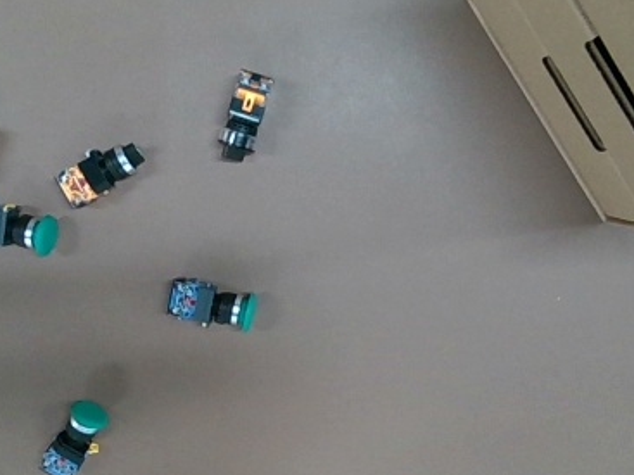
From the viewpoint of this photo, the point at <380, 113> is 0.62 metres away.
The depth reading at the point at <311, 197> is 0.63 metres.
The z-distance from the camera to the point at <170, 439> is 0.65 metres.
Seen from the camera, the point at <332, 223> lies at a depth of 0.63 metres.
